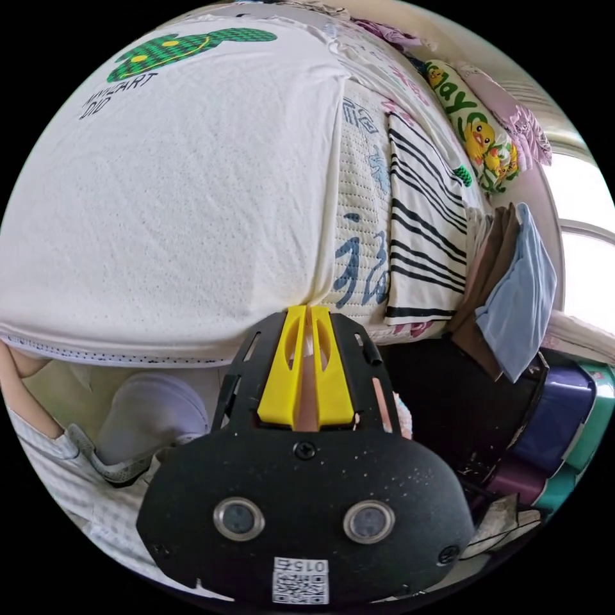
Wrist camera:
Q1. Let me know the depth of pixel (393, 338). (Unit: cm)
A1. approximately 30 cm

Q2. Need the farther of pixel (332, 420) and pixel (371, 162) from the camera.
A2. pixel (371, 162)

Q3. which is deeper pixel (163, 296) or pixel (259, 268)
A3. pixel (259, 268)

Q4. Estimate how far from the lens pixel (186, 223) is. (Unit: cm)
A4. approximately 10 cm

